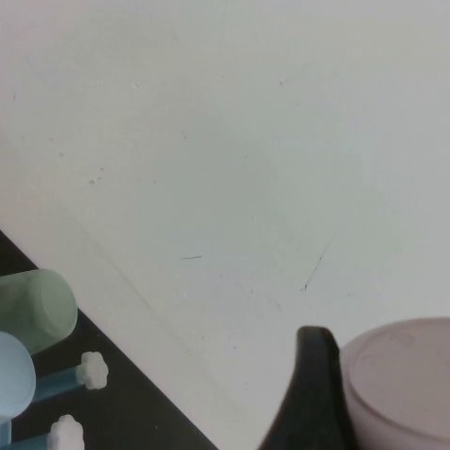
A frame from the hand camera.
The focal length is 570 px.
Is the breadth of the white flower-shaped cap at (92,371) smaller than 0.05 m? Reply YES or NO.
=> YES.
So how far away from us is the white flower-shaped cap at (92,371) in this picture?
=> 370 mm.
